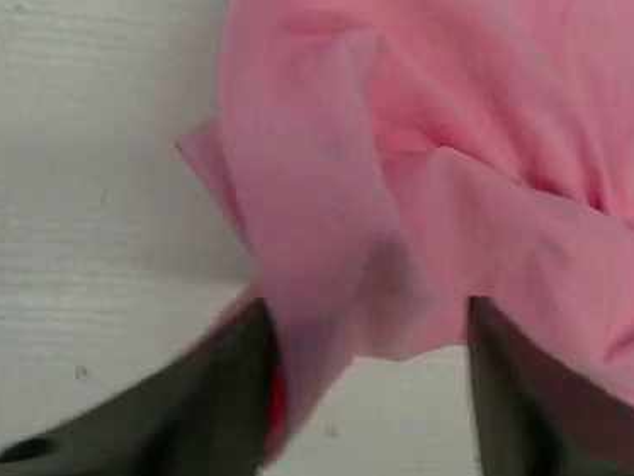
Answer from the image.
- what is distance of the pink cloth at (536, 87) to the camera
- Around 24.0 centimeters.
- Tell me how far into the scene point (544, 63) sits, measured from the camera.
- Around 24.2 centimeters.
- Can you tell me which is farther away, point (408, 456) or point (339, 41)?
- Point (408, 456).
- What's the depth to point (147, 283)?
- Around 24.2 centimeters.
